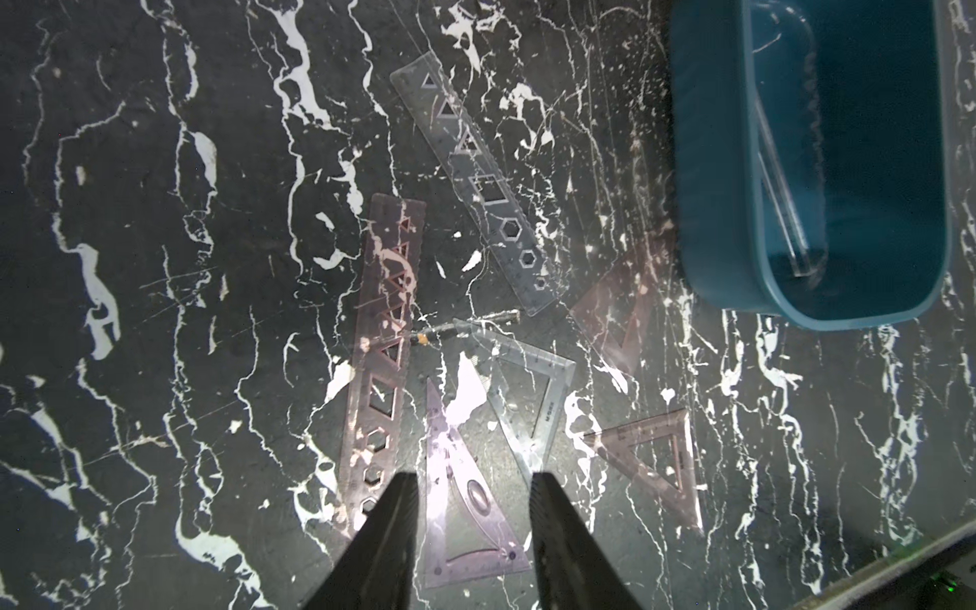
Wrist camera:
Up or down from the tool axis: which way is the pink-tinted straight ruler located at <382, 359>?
Move down.
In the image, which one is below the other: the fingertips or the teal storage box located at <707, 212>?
In the image, the fingertips are below the teal storage box located at <707, 212>.
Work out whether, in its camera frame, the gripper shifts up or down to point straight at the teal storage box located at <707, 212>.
I'd say up.
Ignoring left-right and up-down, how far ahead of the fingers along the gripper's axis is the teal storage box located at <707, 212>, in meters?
About 0.150 m along the axis.
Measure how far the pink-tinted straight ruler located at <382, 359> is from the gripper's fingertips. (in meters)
That's about 0.114 m.
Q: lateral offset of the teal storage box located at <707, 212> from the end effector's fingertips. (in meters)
0.144 m right, roughly.
